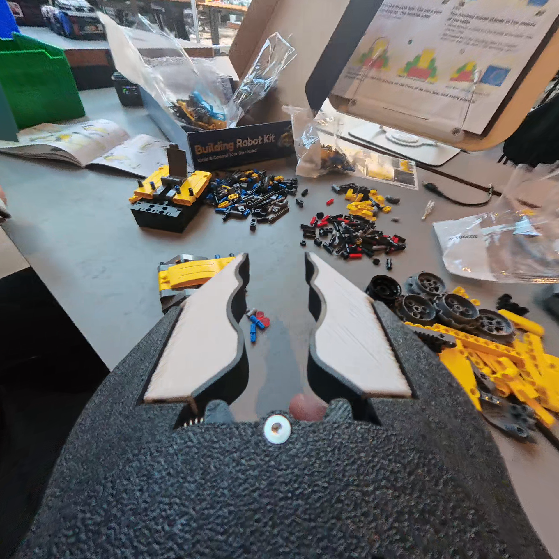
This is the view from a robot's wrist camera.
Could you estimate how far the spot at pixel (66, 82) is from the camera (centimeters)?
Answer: 44.9 cm
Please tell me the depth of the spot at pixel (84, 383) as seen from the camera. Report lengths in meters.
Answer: 0.314 m
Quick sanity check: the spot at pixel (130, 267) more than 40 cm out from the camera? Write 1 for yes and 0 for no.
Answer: 0
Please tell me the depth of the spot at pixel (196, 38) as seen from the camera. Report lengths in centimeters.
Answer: 245.1 cm
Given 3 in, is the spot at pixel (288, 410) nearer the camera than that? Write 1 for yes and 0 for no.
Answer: 0
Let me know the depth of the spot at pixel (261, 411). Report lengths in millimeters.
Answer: 171 mm
